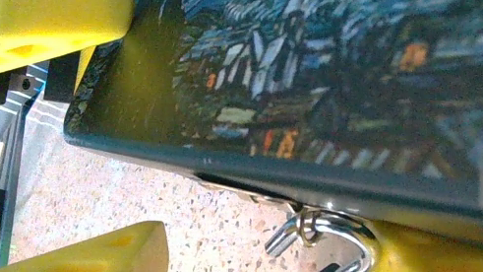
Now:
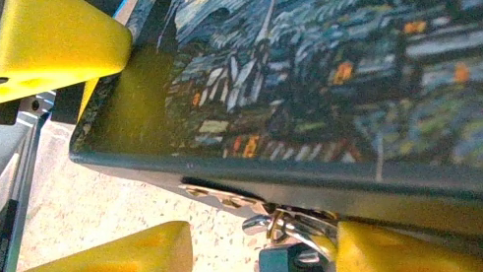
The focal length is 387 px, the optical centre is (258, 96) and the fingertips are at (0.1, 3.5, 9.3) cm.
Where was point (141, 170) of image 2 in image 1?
[145, 159]
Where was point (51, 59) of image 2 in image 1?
[44, 23]
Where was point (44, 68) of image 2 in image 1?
[37, 33]
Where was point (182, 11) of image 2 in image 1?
out of view
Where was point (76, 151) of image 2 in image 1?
[71, 132]
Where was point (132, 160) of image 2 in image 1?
[135, 147]
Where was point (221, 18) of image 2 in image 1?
out of view
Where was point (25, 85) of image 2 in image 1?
[16, 53]
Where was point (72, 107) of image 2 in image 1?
[65, 83]
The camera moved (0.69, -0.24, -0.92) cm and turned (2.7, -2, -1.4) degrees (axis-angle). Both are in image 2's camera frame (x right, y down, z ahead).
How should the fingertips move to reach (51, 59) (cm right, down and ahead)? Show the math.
Match in image 1: (44, 23)
Lens distortion: too large to triangulate
Depth by eye ≈ 11.2 cm
Right of the camera = (x − centre x) × depth ÷ focal length = (51 − 258) × 11.2 ÷ 387 = -6.0 cm
Down from the camera = (y − centre y) × depth ÷ focal length = (59 − 96) × 11.2 ÷ 387 = -1.1 cm
Offset = (right, down, depth) − fingertips = (-6.0, -1.1, 11.2) − (0.1, 3.5, 9.3) = (-6.1, -4.6, 1.9) cm
If I closed now, would that point be between the fingertips? no
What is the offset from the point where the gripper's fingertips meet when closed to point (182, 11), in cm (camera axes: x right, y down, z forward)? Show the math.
Match in image 1: out of view, so can't triangulate
Depth by eye ≈ 11.3 cm
Right of the camera = (x − centre x) × depth ÷ focal length = (182 − 258) × 11.3 ÷ 387 = -2.2 cm
Down from the camera = (y − centre y) × depth ÷ focal length = (11 − 96) × 11.3 ÷ 387 = -2.5 cm
Offset = (right, down, depth) − fingertips = (-2.2, -2.5, 11.3) − (0.1, 3.5, 9.3) = (-2.3, -6.0, 2.0) cm
If I closed now, would that point be between the fingertips? no
